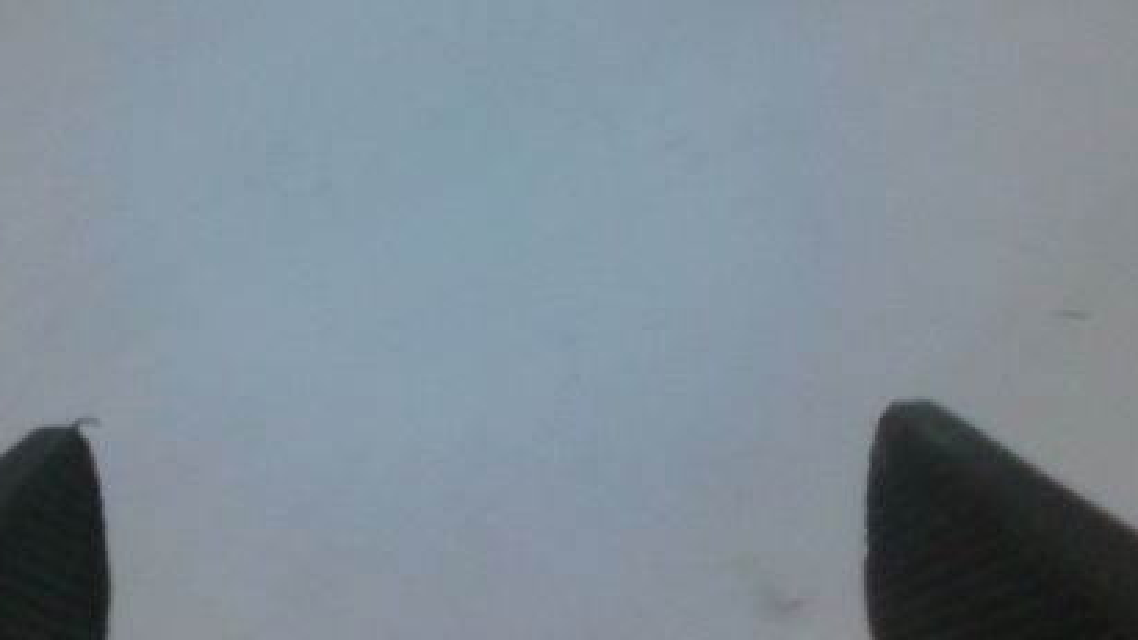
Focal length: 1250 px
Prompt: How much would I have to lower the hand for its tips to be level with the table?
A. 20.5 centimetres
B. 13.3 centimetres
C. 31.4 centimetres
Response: C

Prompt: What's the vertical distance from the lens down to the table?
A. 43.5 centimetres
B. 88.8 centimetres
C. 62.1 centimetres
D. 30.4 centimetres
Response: A

